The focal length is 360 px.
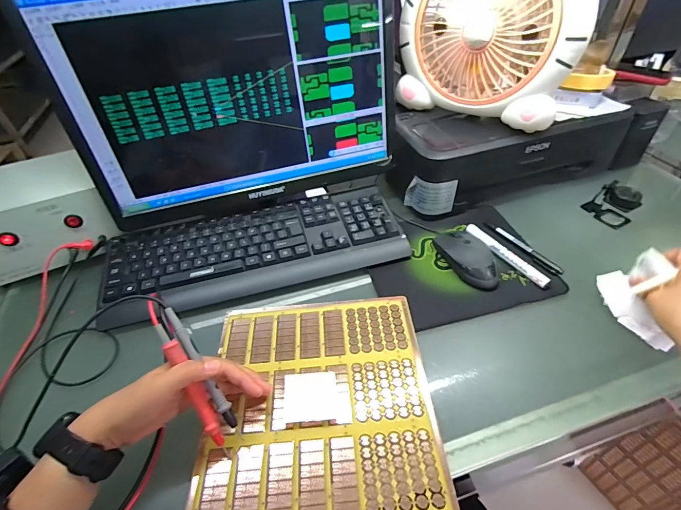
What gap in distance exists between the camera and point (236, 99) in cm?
48.7

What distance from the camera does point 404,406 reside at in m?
0.384

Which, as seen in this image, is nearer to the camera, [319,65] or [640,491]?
[319,65]

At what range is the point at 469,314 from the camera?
0.477 m

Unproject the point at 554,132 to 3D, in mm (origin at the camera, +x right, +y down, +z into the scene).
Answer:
(344, -197, 582)

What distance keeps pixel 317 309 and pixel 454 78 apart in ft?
1.345

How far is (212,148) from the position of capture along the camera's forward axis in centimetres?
97.3

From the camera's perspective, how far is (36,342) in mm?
442

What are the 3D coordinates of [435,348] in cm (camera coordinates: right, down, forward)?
(20.2, 19.8, 76.8)

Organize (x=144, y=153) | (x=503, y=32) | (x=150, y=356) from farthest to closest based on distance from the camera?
(x=144, y=153)
(x=503, y=32)
(x=150, y=356)

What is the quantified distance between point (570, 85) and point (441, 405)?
0.637 metres

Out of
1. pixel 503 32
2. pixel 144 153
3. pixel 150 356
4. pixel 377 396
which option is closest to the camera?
pixel 377 396

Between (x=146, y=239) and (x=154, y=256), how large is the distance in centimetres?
3.9

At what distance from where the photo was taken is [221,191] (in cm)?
53.7

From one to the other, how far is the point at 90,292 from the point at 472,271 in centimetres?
54.5

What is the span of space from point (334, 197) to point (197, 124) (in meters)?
0.230

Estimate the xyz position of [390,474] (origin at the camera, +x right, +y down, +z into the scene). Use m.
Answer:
(0.047, 0.205, 0.338)

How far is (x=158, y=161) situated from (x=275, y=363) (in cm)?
67.0

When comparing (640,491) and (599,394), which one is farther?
(640,491)

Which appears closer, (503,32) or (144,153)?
(503,32)

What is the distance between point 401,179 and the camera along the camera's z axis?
2.001 ft

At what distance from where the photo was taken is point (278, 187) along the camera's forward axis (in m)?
0.559

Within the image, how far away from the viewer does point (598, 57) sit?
60.9cm
